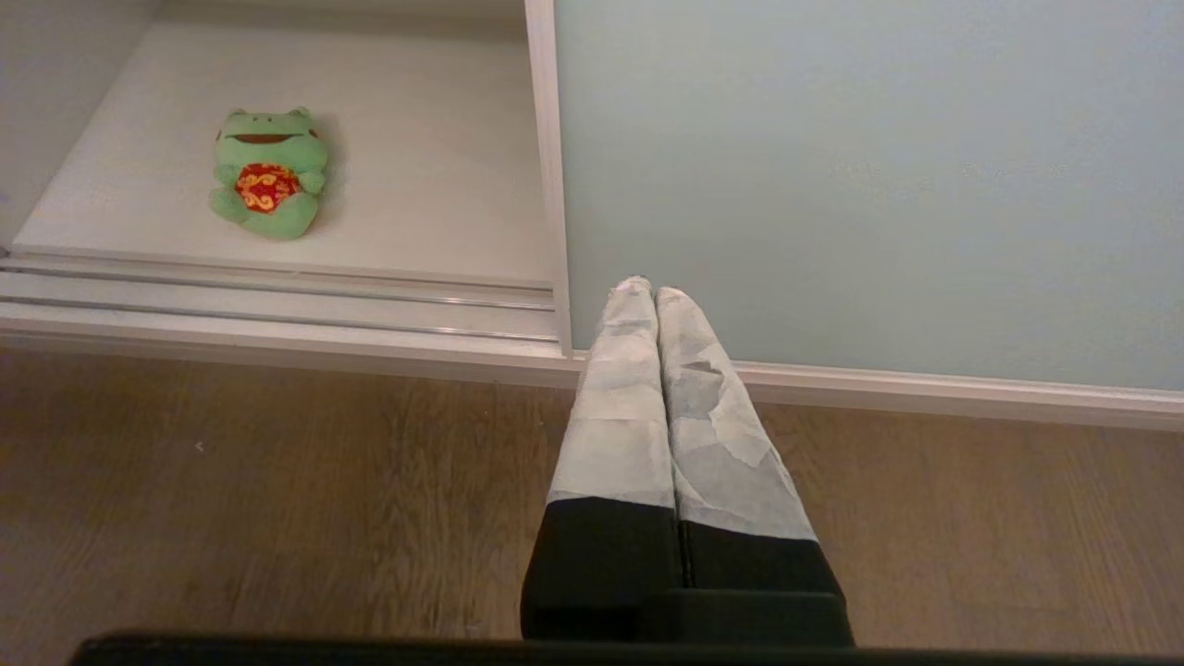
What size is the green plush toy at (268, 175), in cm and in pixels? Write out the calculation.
True size ≈ 15.3 cm
Edge pixels: (262, 234), (275, 114)
Size in the image = √((275 − 262)² + (234 − 114)²) = 121 px
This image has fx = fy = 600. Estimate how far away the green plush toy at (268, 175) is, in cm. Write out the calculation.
Depth = focal length × true size / size in the image = 600 × 15.3 / 121 = 75.9 cm
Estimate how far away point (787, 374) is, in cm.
68.1
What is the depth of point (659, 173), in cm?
41.2
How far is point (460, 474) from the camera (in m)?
0.692
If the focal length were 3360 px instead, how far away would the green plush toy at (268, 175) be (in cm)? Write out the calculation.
Depth = focal length × true size / size in the image = 3360 × 15.3 / 121 = 424.9 cm
